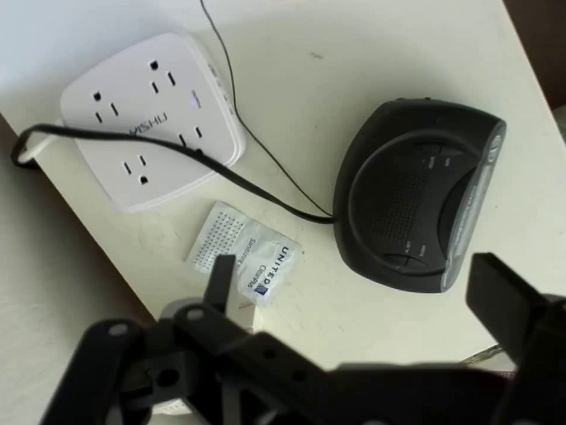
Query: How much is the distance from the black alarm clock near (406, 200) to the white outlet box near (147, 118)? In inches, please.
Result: approx. 7.3 in
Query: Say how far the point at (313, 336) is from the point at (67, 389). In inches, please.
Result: approx. 12.2 in
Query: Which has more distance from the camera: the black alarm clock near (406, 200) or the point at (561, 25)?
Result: the point at (561, 25)
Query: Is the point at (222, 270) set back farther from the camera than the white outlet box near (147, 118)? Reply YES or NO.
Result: NO
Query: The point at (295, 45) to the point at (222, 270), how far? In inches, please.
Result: approx. 8.9 in
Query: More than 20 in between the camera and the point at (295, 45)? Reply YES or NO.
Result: NO
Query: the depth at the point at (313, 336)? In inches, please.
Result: approx. 14.9 in
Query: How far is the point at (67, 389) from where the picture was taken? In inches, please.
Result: approx. 3.4 in
